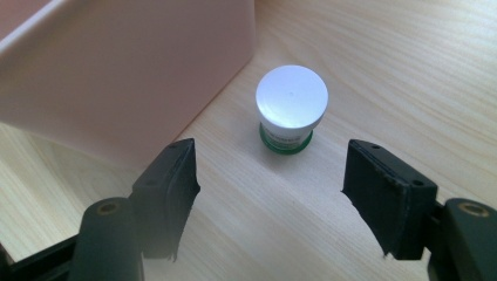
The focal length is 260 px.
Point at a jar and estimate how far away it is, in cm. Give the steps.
Pixel: (292, 108)
Edge pixels: (260, 81), (315, 125)
Apparent size = √((315 − 260)² + (125 − 81)²) = 70 px
Real size ≈ 4.0 cm
Distance = focal length × real size ÷ apparent size = 260 × 4.0 ÷ 70 = 14.9 cm
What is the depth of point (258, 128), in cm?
19.5
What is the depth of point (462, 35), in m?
0.205
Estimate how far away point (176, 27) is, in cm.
12.5
